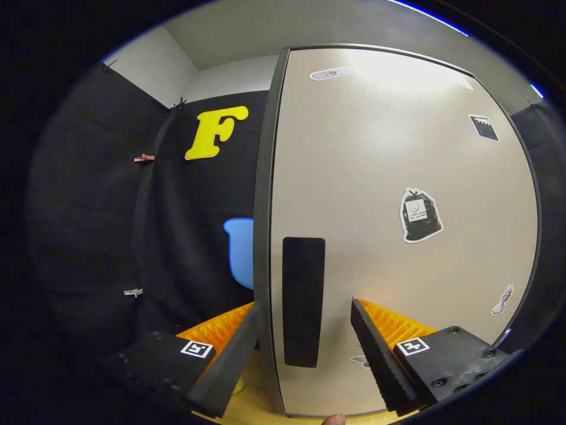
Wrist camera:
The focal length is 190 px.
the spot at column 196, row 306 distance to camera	63.0 cm
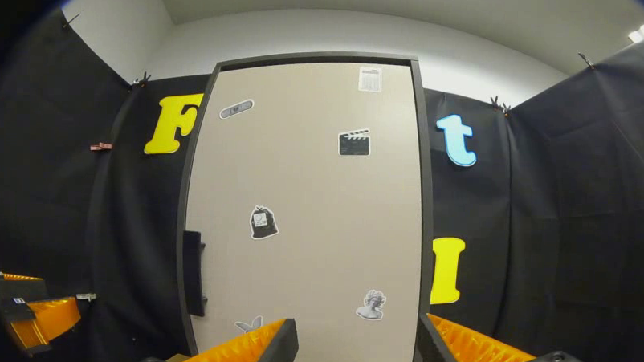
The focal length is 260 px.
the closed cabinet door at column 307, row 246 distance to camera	30.8 cm
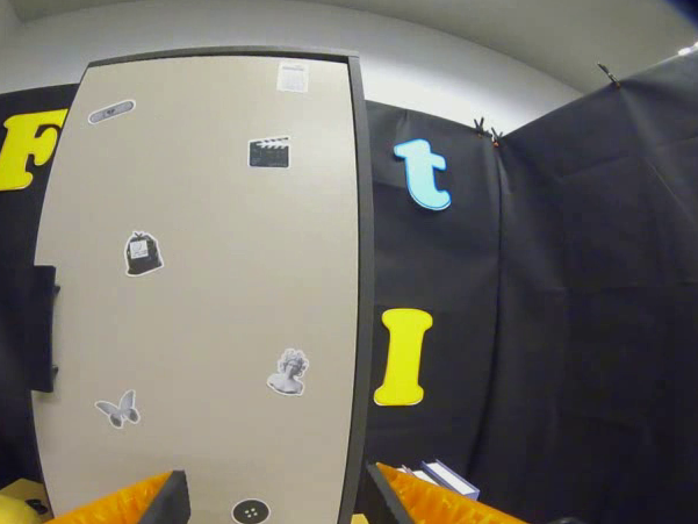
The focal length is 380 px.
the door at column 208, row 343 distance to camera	30.9 cm
